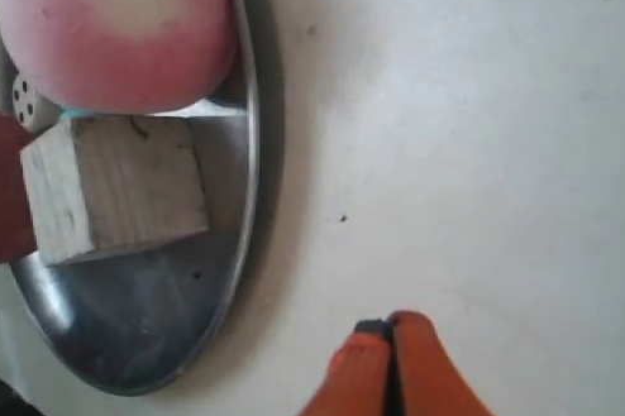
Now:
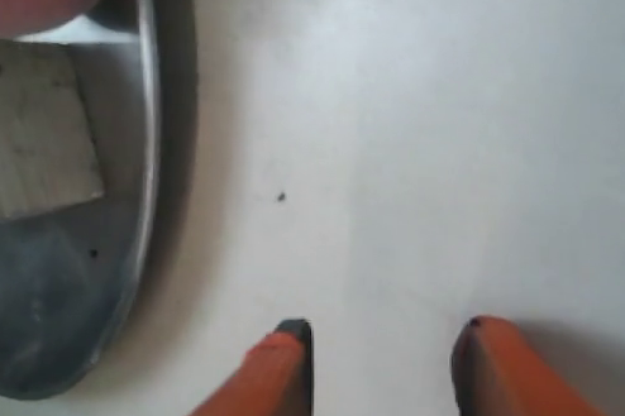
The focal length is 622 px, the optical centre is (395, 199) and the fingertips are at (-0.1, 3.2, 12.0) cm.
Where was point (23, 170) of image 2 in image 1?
[153, 208]
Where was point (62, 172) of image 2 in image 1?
[180, 211]
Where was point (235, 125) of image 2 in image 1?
[311, 169]
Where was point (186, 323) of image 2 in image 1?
[268, 324]
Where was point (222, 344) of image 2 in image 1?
[296, 342]
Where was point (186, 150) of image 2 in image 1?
[273, 190]
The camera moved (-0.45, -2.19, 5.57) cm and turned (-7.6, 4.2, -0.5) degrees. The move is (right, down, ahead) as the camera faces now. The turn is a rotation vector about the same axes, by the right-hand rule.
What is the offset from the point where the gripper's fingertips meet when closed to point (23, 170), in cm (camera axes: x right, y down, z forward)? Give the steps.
In image 1: (153, 208)
Lens distortion: small
Without the rotation = (153, 208) rotated by (7.6, -4.2, 0.5) degrees = (97, 122)
Parallax in x = 97 − 23 = 74 px
Pixels from centre = 97 − 395 = -298 px
Depth = (focal length × move right − pixels from centre × move ahead) / parallax = (622 × (-0.45) − (-298) × 5.57) / 74 = (-279.9 − (-1659.86)) / 74 = 1379.96 / 74 = 18.6 cm
Right of the camera = (x − centre x) × depth / focal length = (23 − 395) × 18.6 / 622 = -11.1 cm
Down from the camera = (y − centre y) × depth / focal length = (170 − 199) × 18.6 / 622 = -0.9 cm
Offset = (right, down, depth) − fingertips = (-11.1, -0.9, 18.6) − (-0.1, 3.2, 12.0) = (-11.0, -4.1, 6.6) cm
If I closed now, would that point be between the fingertips? no
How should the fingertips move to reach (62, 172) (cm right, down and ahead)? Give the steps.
In image 1: (180, 211)
Lens distortion: small
Without the rotation = (180, 211) rotated by (7.6, -4.2, 0.5) degrees = (126, 125)
Parallax in x = 126 − 62 = 64 px
Pixels from centre = 126 − 395 = -269 px
Depth = (focal length × move right − pixels from centre × move ahead) / parallax = (622 × (-0.45) − (-269) × 5.57) / 64 = (-279.9 − (-1498.33)) / 64 = 1218.43 / 64 = 19.0 cm
Right of the camera = (x − centre x) × depth / focal length = (62 − 395) × 19.0 / 622 = -10.2 cm
Down from the camera = (y − centre y) × depth / focal length = (172 − 199) × 19.0 / 622 = -0.8 cm
Offset = (right, down, depth) − fingertips = (-10.2, -0.8, 19.0) − (-0.1, 3.2, 12.0) = (-10.1, -4.0, 7.0) cm
If I closed now, would that point be between the fingertips? no
